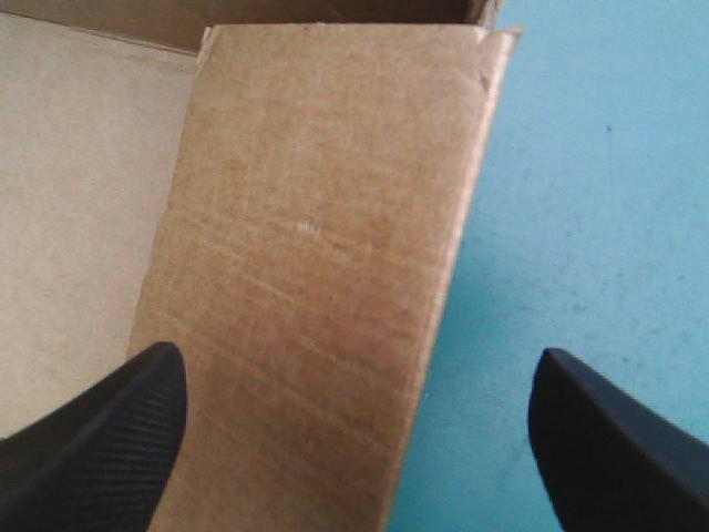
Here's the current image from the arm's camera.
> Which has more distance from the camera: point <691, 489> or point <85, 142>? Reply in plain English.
Comparing point <85, 142> with point <691, 489>, the object at greater depth is point <85, 142>.
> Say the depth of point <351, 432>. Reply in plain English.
From the look of it, point <351, 432> is 116 mm from the camera.
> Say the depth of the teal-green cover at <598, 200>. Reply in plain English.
Seen from the camera, the teal-green cover at <598, 200> lies at a depth of 212 mm.
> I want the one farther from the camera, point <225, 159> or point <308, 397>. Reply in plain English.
As for point <225, 159> and point <308, 397>, the farther away is point <225, 159>.
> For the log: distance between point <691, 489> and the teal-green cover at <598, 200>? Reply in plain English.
The estimated distance from the teal-green cover at <598, 200> to point <691, 489> is 159 mm.
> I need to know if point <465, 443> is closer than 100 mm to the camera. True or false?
False
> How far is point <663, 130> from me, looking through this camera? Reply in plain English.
The camera's distance to point <663, 130> comes out to 210 mm.
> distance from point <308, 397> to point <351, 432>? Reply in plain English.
Going straight from point <308, 397> to point <351, 432> covers 13 mm.
